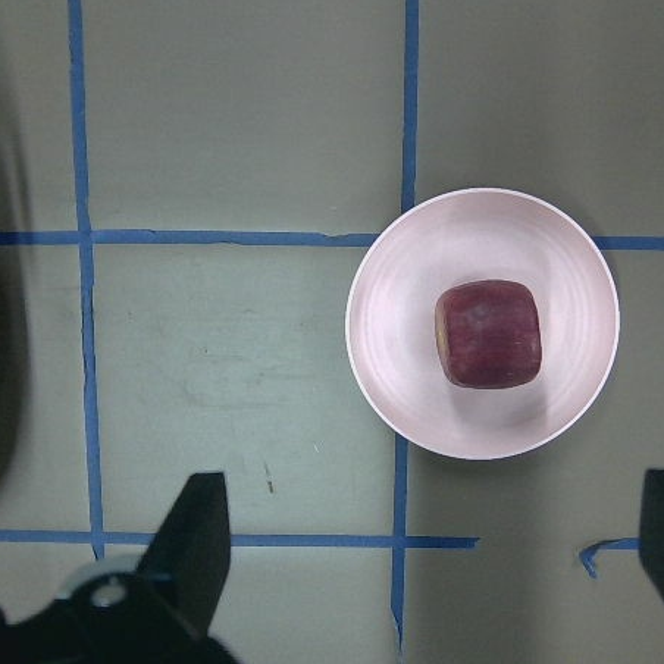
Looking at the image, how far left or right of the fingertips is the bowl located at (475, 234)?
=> 47 mm to the right
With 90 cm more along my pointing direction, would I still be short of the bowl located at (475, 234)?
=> No
